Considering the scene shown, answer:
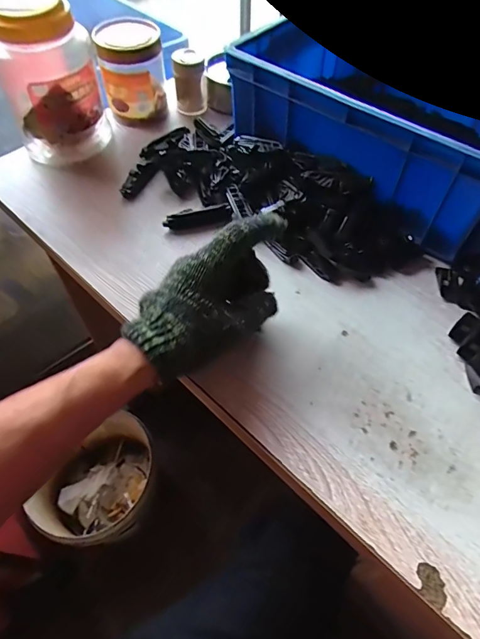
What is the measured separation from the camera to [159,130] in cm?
63.4

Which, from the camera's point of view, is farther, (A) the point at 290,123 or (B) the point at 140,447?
(B) the point at 140,447

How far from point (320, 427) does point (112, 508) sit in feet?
2.480

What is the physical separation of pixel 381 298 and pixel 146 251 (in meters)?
0.269

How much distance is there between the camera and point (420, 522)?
314mm

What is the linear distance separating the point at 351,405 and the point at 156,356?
17.8cm

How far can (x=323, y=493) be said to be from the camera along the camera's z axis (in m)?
0.325

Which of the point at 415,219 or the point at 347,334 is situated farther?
the point at 415,219

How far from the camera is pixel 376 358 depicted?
39.2 cm

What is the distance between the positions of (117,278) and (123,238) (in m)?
0.061

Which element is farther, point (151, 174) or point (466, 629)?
point (151, 174)

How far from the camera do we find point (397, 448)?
345mm

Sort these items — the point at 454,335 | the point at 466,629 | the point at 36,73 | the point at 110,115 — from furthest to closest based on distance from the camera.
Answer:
the point at 110,115 > the point at 36,73 > the point at 454,335 > the point at 466,629

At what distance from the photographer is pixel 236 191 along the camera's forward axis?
0.509 m

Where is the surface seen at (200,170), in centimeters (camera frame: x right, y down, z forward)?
(-5.1, -18.9, 52.6)

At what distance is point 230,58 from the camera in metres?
0.470

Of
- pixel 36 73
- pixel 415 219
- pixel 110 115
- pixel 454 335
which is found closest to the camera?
pixel 454 335

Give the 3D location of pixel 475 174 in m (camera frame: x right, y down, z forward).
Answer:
(0.213, -0.131, 0.375)

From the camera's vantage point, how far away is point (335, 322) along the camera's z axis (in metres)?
0.413

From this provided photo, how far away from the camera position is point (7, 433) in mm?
294

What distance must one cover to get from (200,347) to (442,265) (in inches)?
11.74

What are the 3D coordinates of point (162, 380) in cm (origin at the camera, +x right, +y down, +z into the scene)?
(-6.1, 4.8, 32.7)

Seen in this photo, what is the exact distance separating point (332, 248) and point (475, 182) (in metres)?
0.142
